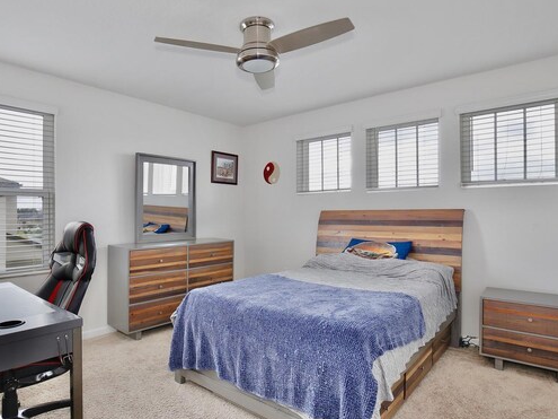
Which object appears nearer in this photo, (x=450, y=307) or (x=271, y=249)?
(x=450, y=307)

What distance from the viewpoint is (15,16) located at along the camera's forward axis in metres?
2.31

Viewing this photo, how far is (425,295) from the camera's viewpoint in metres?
2.70

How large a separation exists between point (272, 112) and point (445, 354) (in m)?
3.34

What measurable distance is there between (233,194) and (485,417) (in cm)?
386

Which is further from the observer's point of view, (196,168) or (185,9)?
(196,168)

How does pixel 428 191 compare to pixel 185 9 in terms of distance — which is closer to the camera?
pixel 185 9

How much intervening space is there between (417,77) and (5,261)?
4176 millimetres

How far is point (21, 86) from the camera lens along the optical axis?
3183 mm

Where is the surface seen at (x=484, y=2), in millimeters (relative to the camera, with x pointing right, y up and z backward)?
(1282, 1293, -2322)

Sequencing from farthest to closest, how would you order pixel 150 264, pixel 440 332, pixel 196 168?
pixel 196 168 > pixel 150 264 > pixel 440 332

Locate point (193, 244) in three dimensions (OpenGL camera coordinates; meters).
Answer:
(-0.98, -0.40, -4.08)

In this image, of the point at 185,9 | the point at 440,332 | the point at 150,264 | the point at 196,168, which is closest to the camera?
the point at 185,9

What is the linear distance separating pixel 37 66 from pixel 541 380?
16.0 ft

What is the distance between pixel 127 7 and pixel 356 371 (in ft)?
8.26

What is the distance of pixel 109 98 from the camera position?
12.6ft

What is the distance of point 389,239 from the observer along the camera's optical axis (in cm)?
391

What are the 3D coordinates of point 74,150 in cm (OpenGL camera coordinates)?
(-205, 59, -354)

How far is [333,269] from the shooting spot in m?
3.69

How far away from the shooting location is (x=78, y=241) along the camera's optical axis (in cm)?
213

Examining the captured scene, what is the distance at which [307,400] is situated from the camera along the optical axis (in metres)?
1.93

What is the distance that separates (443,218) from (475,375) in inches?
56.1

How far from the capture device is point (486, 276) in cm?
347
